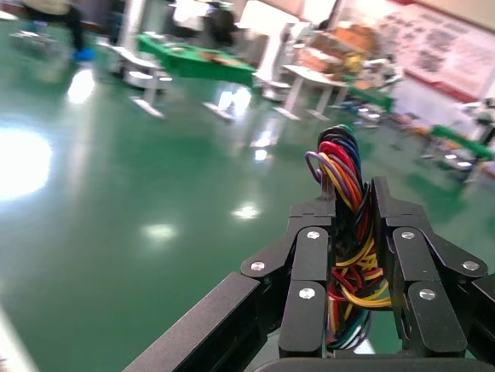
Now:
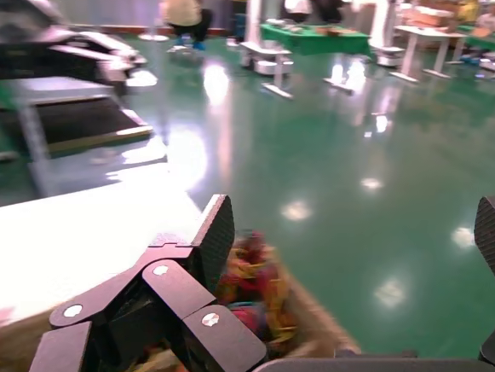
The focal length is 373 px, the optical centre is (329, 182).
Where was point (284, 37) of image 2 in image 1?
[162, 55]
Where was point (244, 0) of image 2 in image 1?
[125, 0]
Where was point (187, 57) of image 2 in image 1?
[39, 48]
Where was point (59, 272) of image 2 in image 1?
out of view
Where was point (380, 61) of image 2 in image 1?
[265, 93]
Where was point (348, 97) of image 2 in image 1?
[225, 126]
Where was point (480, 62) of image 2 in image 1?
[359, 111]
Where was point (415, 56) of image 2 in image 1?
[300, 95]
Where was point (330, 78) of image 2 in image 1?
[210, 103]
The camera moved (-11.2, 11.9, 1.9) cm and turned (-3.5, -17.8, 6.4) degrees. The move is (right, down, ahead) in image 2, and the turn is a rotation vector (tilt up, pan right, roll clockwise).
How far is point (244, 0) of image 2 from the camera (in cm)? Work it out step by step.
Same point in image 1: (125, 0)
Lens distortion: small
Corrected for the turn = (125, 0) rotated by (3.5, 17.8, -6.4) degrees = (236, 10)
Parallax in y = 10 − 0 = 10 px
Pixels from centre = 10 − 182 = -172 px
Depth = (focal length × move down − pixels from centre × move ahead) ÷ parallax = (373 × 11.9 − (-172) × 1.9) ÷ 10 = (4438.7 − (-326.8)) ÷ 10 = 4765.5 ÷ 10 = 476.6 cm
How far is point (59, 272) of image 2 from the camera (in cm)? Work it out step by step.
Same point in image 1: out of view, so can't triangulate
Depth by eye ≈ 71.0 cm
